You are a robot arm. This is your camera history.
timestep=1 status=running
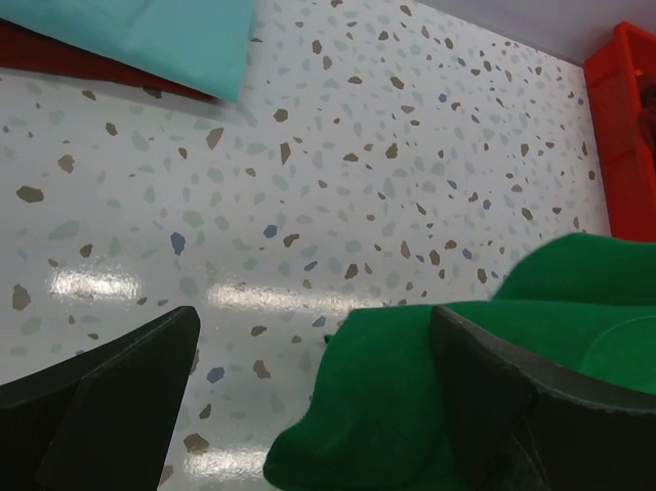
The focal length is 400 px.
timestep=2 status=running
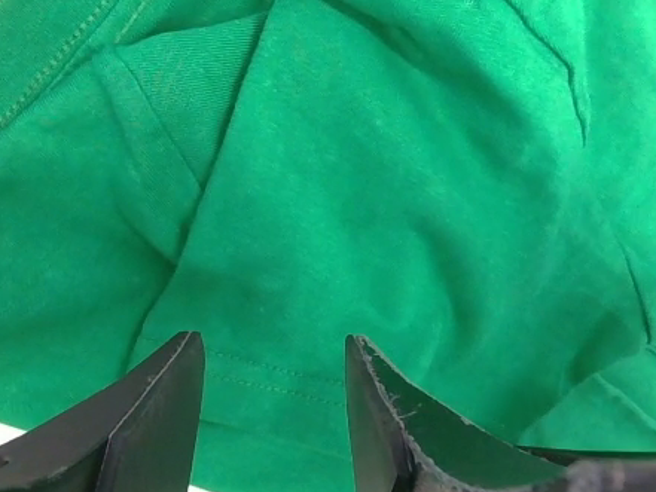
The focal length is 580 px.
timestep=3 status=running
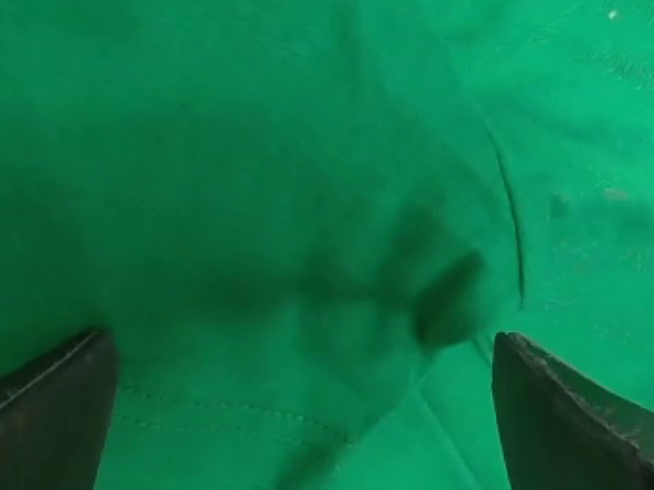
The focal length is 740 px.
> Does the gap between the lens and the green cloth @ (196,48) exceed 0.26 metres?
no
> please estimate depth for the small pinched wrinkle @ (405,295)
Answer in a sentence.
The image puts the small pinched wrinkle @ (405,295) at a depth of 0.18 metres.
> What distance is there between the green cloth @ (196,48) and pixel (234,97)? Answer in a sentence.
The distance of the green cloth @ (196,48) from pixel (234,97) is about 0.01 metres.
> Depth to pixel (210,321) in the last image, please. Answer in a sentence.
Looking through the camera, pixel (210,321) in the last image is about 0.16 metres away.
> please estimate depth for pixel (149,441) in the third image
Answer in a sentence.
Relative to the camera, pixel (149,441) in the third image sits at a depth of 0.16 metres.
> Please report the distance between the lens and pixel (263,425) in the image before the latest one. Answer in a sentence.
The distance from the camera to pixel (263,425) in the image before the latest one is 0.19 metres.
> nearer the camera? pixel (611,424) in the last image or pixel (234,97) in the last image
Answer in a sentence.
Looking at pixel (611,424) in the last image and pixel (234,97) in the last image, what sits nearer the lens is pixel (611,424) in the last image.
